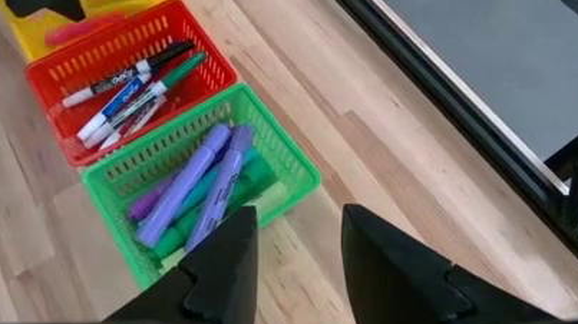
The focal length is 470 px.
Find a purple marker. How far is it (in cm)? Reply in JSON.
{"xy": [154, 227], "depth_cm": 35.5}
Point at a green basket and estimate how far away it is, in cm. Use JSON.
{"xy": [125, 174], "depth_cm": 37.8}
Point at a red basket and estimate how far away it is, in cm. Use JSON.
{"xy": [86, 62], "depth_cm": 42.6}
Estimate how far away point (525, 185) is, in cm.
40.1
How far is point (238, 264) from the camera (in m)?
0.075
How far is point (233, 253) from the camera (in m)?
0.079
